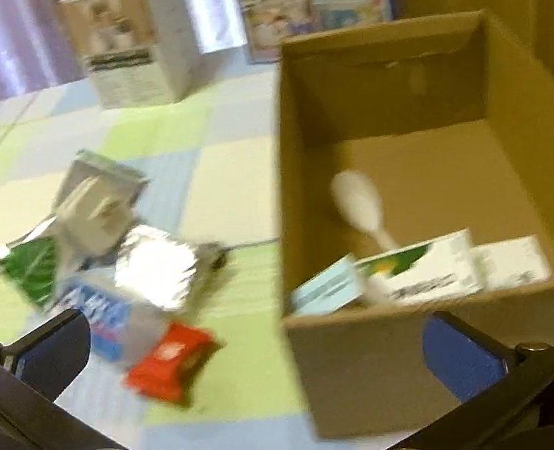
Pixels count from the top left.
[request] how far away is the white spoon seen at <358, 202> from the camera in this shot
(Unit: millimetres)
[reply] approx. 444 millimetres
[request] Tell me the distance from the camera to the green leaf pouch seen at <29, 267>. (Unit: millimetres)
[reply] approx. 443 millimetres
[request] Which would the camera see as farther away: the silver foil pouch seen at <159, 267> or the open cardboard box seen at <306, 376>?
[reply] the silver foil pouch
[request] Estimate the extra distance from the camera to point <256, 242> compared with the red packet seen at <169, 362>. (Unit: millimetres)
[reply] approx. 108 millimetres
